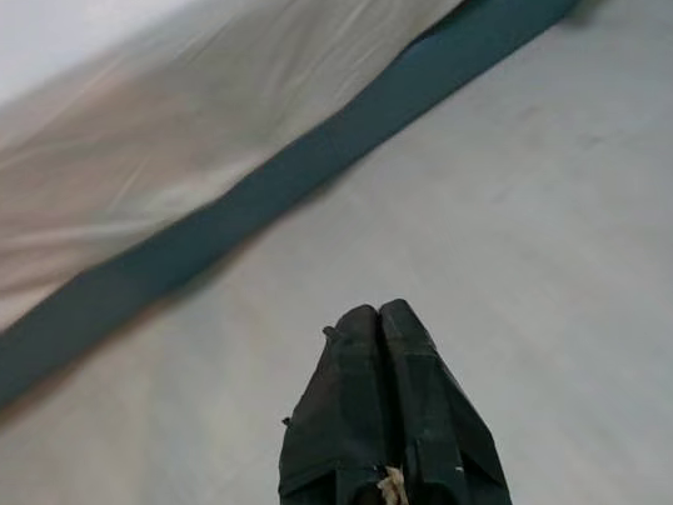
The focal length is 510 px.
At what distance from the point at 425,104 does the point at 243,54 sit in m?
0.492

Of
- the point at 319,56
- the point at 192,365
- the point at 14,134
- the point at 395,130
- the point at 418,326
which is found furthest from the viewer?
the point at 395,130

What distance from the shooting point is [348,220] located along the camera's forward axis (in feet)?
3.068

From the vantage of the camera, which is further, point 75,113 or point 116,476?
point 116,476

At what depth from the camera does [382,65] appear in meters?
0.813

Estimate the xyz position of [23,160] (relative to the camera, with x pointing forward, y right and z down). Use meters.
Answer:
(0.545, -0.342, -0.100)

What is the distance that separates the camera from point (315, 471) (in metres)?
0.066

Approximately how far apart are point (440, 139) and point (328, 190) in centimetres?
25.5

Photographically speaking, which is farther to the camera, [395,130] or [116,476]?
[395,130]

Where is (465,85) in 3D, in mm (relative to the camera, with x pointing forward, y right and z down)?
(1093, 276, -356)

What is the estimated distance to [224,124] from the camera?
690 mm

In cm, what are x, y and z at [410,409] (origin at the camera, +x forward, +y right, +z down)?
(7.0, 1.0, 2.2)

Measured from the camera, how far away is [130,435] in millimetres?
819

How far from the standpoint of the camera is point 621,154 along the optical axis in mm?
996

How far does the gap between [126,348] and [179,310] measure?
11.0 centimetres

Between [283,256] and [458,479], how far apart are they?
0.849 m

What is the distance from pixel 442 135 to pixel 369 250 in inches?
11.97

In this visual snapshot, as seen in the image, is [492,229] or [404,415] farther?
[492,229]

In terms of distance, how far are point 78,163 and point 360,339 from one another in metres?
0.595

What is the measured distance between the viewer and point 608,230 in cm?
92.3

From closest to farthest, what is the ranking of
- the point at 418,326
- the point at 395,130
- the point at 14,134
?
the point at 418,326 < the point at 14,134 < the point at 395,130

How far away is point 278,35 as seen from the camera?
2.141 feet

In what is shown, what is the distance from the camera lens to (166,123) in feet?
2.064
